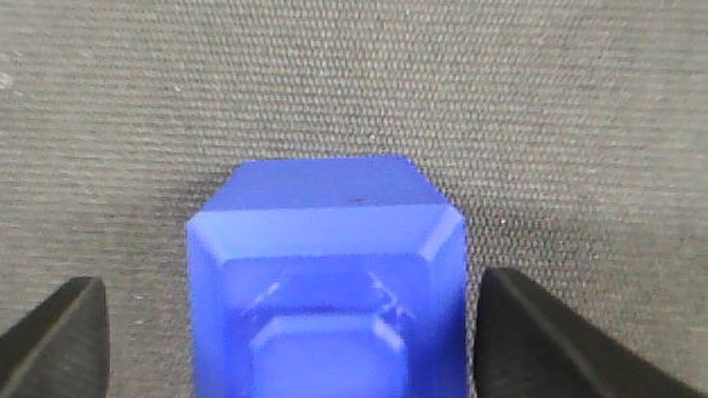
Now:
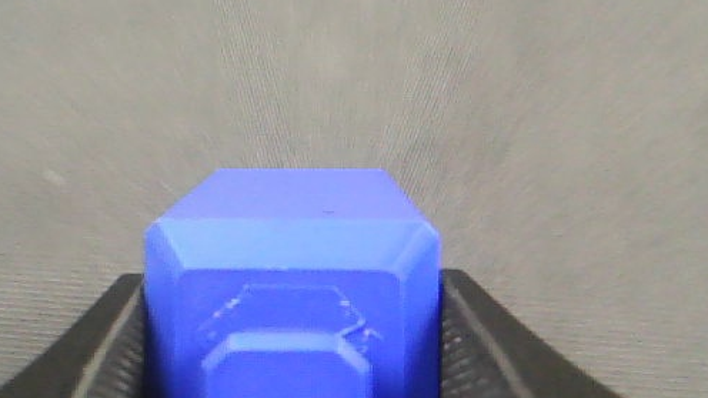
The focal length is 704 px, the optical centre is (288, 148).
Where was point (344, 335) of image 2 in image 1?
moved
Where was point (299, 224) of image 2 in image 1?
moved
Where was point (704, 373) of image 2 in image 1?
out of view
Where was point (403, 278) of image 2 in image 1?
moved
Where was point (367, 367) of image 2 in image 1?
moved
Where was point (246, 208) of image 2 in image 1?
moved
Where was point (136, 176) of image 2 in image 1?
[128, 52]
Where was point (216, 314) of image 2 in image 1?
moved
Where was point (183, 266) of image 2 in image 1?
moved
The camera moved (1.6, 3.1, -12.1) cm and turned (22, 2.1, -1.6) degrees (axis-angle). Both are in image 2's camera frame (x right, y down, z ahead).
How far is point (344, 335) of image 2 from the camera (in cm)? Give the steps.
In image 1: it moved, so can't triangulate
Depth by eye ~ 9.9 cm
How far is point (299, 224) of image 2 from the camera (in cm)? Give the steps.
In image 1: it moved, so can't triangulate
Depth by eye ~ 11.4 cm
